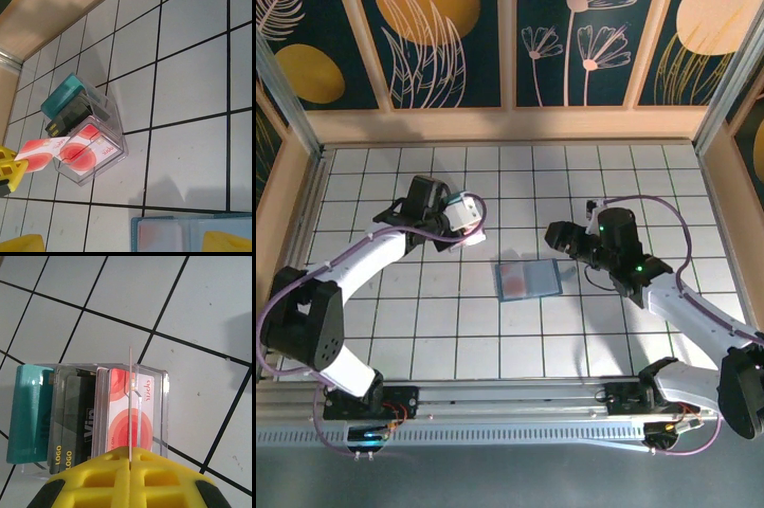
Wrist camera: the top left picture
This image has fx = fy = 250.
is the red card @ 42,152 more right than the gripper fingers nope
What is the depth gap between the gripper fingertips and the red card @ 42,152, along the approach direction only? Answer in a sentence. It's 19.5 cm.
